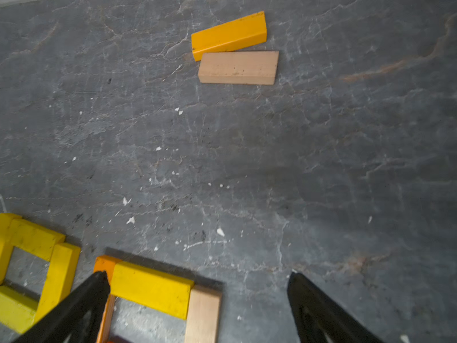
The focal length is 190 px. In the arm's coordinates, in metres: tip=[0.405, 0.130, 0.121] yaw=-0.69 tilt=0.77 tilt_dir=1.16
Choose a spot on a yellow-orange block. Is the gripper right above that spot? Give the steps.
Yellow-orange block: pixel (28, 236)
Where the gripper would land: (230, 253)
Offset right in the picture ≈ -0.267 m
Offset up in the picture ≈ 0.012 m
Picture right, in the arm's axes = (cos(yaw), sin(yaw)) = (cos(-0.69), sin(-0.69)) = (0.771, -0.637)
Picture up, in the arm's axes = (-sin(yaw), cos(yaw)) = (0.637, 0.771)
Move = offset right × picture right + offset up × picture up = -0.267 × (0.771, -0.637) + 0.012 × (0.637, 0.771) = (-0.198, 0.179) m
Target = tip + move = (0.405, 0.130) + (-0.198, 0.179) = (0.207, 0.309) m
Length of the move = √((-0.198)² + 0.179²) = 0.267 m
Lined up (within 0.02 m)? 0.267 ≥ 0.02, so no
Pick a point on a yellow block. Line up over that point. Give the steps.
Yellow block: pixel (244, 32)
Where the gripper would land: (230, 253)
Offset right in the picture ≈ 0.029 m
Offset up in the picture ≈ 0.232 m
Picture right, in the arm's axes = (cos(yaw), sin(yaw)) = (cos(-0.69), sin(-0.69)) = (0.771, -0.637)
Picture up, in the arm's axes = (-sin(yaw), cos(yaw)) = (0.637, 0.771)
Move = offset right × picture right + offset up × picture up = 0.029 × (0.771, -0.637) + 0.232 × (0.637, 0.771) = (0.170, 0.160) m
Target = tip + move = (0.405, 0.130) + (0.170, 0.160) = (0.575, 0.290) m
Length of the move = √(0.170² + 0.160²) = 0.233 m
Already lined up (within 0.02 m)? 0.233 ≥ 0.02, so no
